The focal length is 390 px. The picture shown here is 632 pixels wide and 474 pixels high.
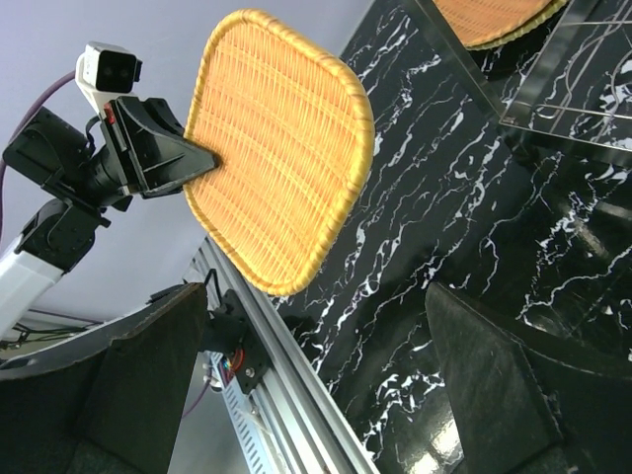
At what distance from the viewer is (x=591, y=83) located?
37.4 centimetres

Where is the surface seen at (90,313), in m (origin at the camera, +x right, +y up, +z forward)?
(-0.503, -0.158, 0.839)

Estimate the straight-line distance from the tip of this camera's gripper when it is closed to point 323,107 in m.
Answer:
0.161

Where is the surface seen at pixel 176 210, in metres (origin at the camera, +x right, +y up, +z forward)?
(-0.307, 0.065, 0.826)

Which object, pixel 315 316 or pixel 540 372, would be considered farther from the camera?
pixel 315 316

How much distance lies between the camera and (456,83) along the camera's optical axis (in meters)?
0.498

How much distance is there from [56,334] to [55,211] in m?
0.462

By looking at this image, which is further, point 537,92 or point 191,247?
point 191,247

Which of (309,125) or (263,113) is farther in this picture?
(263,113)

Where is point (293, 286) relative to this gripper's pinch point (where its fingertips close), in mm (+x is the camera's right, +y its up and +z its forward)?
(-19, -16, 154)

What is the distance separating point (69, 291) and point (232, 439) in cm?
48.8

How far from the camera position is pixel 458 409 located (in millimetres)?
115

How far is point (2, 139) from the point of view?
0.622 meters

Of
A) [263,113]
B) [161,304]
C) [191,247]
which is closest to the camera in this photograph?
[161,304]

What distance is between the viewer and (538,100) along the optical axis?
408 millimetres

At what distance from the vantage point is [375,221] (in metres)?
0.518

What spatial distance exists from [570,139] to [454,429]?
26.9 cm

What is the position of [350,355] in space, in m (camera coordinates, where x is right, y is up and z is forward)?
(0.037, -0.139, 0.473)

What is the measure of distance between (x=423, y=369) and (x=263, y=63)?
0.326 meters

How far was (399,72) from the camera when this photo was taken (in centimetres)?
58.8

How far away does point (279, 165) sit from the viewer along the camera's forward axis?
0.313 meters

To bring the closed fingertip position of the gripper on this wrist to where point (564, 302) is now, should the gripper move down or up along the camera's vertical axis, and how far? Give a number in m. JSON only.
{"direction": "down", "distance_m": 0.033}

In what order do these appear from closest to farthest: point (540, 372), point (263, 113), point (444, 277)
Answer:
point (540, 372)
point (263, 113)
point (444, 277)

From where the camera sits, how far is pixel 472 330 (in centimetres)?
10.4

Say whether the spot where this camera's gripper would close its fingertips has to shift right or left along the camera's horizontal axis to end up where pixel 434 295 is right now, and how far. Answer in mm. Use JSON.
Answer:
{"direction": "right", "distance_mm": 43}

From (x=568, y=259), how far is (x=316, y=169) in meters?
0.237

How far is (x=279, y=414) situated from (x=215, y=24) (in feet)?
2.160
